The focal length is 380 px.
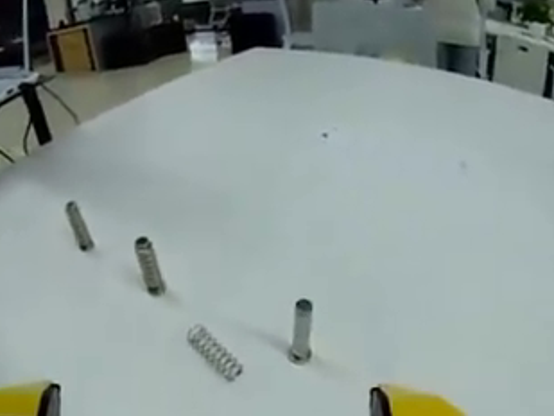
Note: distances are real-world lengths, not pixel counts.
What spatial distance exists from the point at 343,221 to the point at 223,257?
0.442 feet

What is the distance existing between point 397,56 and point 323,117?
0.779 m

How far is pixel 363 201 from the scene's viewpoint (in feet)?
1.426

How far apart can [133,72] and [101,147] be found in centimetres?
431.3

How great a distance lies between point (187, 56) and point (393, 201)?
198.50 inches

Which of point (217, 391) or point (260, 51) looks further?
point (260, 51)

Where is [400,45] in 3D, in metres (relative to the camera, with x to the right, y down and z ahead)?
(0.461, -0.573, 1.226)

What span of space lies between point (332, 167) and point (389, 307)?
0.240 metres

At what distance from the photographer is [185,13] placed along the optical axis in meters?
5.080

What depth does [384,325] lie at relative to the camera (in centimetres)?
29.0

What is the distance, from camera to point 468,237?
377 mm

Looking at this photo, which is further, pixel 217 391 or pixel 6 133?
pixel 6 133

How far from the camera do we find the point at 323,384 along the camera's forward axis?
0.248m

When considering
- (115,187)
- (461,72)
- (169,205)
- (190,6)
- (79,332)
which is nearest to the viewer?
(79,332)

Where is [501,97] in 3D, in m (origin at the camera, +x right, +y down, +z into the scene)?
(0.568, -0.273, 0.800)

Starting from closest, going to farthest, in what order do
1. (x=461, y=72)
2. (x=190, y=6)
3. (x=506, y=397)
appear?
(x=506, y=397) < (x=461, y=72) < (x=190, y=6)

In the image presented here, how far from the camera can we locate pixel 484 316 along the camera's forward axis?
0.290 meters

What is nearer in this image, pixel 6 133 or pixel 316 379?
pixel 316 379

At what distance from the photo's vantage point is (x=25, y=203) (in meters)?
0.459

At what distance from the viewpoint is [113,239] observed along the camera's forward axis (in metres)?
0.389

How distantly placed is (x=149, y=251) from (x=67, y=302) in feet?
0.351

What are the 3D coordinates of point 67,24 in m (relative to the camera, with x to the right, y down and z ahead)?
(-2.992, -2.842, 4.577)

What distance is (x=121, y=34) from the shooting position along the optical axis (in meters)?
4.533
